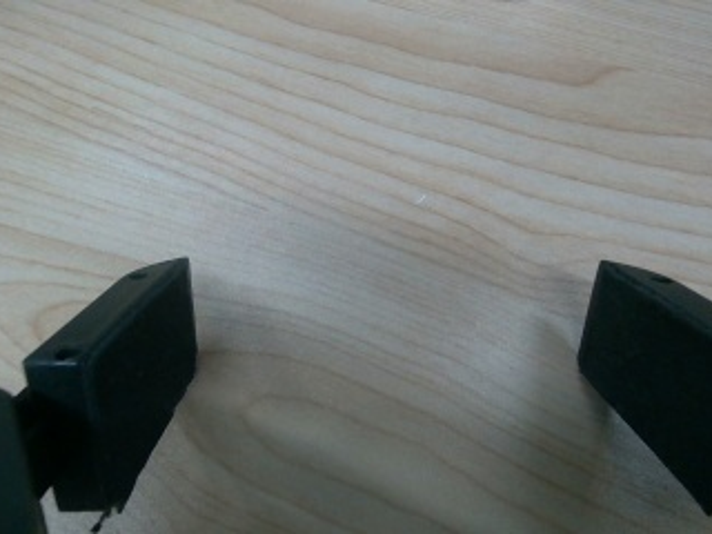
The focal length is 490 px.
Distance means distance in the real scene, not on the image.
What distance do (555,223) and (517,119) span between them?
3.4 centimetres

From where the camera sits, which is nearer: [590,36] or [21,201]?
[21,201]

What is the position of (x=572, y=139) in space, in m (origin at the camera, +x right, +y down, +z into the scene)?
(0.058, -0.034, 0.131)

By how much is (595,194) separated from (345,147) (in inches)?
2.52

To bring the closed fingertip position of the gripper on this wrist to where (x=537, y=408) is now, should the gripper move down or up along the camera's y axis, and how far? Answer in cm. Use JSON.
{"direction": "down", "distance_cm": 2.2}

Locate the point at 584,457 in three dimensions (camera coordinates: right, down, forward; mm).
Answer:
(44, 37, 95)

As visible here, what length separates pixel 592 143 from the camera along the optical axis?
0.130 m

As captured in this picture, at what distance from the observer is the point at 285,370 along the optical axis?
10.0cm

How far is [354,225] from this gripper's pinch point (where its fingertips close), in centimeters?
1.8

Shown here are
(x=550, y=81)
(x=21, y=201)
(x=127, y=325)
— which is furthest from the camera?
(x=550, y=81)

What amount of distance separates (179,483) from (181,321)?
0.033 meters

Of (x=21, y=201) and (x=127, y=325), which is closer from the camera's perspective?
(x=127, y=325)

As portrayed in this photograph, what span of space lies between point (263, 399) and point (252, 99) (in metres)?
0.084

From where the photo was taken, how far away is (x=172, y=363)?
0.262ft

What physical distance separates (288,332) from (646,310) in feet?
0.217

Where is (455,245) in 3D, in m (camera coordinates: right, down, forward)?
(0.023, -0.005, 0.115)

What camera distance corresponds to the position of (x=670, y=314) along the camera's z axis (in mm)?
71

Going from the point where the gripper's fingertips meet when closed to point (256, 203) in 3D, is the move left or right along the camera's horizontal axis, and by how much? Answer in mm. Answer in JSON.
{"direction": "left", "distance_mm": 30}

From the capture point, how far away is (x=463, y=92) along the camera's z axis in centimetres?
13.8

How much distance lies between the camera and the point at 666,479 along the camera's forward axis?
93mm

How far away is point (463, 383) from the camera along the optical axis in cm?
10.0

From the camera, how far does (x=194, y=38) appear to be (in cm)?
14.7

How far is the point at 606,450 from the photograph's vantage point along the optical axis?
9.5 cm

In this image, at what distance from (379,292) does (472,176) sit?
4.1cm

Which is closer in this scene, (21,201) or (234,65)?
(21,201)

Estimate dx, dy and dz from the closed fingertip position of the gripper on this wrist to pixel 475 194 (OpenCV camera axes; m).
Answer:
(0.025, -0.024, 0.009)

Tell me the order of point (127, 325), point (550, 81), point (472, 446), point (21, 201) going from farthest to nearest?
point (550, 81), point (21, 201), point (472, 446), point (127, 325)
